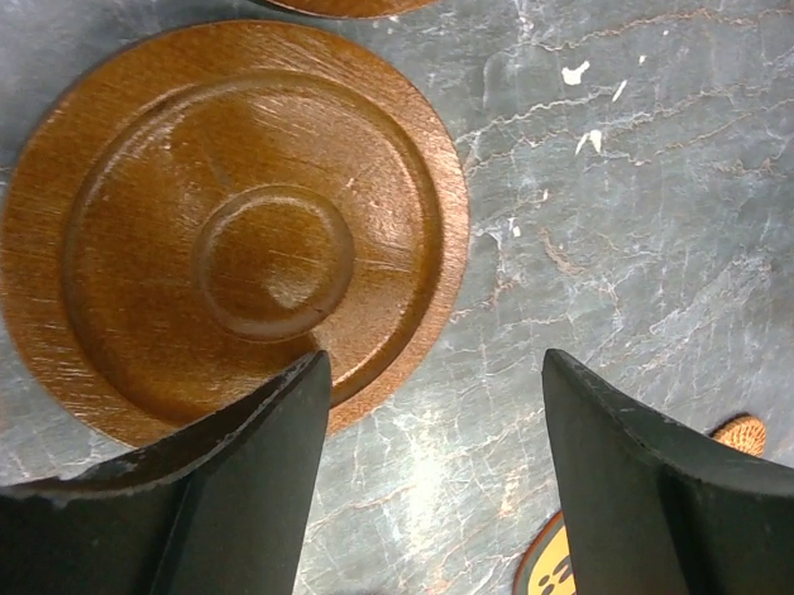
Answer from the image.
Operator: Sorting the image centre and the brown wooden coaster at column 233, row 235 by x descending, which comes first, the object or the centre?
Robot: the centre
Operator: Should a rope on the brown wooden coaster at column 233, row 235 be pulled leftwards to centre it in the frame?
Robot: no
